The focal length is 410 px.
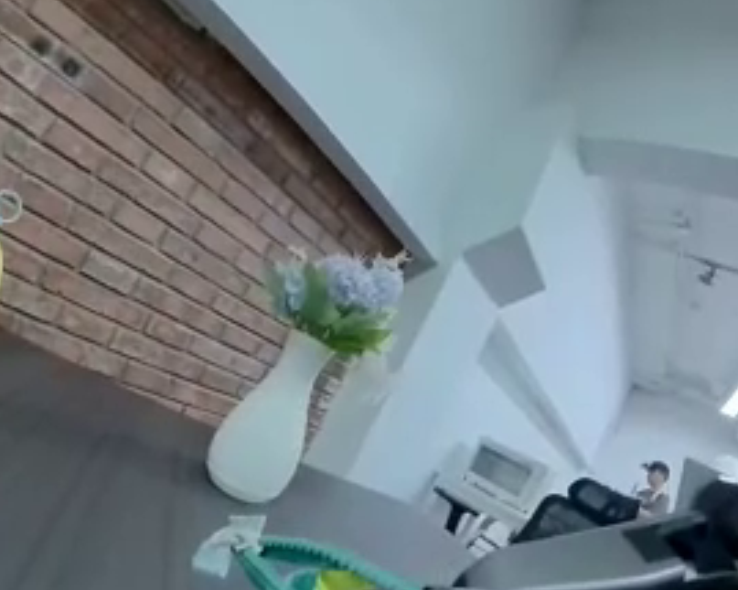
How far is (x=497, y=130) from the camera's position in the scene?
4.901 ft

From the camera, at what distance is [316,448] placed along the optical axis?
1288 millimetres

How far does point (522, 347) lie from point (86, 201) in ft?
6.318

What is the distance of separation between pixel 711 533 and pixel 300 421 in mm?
420

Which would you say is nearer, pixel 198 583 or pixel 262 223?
pixel 198 583

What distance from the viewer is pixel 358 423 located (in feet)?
4.102

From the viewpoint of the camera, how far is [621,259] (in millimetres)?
3317

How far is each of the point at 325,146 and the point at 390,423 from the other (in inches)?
32.71

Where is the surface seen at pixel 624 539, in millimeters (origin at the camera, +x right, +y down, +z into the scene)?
(92, 83, 114)

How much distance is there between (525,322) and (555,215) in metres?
0.726

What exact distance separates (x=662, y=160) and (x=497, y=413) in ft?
5.624

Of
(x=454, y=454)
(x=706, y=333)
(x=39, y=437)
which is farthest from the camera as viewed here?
(x=706, y=333)

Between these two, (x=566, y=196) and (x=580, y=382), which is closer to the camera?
(x=566, y=196)

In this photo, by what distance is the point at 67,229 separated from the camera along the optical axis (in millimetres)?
735

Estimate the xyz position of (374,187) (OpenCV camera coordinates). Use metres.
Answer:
(0.013, -0.292, 1.149)

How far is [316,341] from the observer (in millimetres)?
463

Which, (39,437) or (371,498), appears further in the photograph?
(371,498)

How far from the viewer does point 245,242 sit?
1.029 metres

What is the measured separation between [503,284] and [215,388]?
1.064 metres

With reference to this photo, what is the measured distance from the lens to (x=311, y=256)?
1.186 m

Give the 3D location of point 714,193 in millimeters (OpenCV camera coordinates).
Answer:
(1241, -439, 1269)

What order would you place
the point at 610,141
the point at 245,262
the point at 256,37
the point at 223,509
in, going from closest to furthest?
the point at 223,509, the point at 256,37, the point at 245,262, the point at 610,141

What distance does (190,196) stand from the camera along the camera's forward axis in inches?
35.87
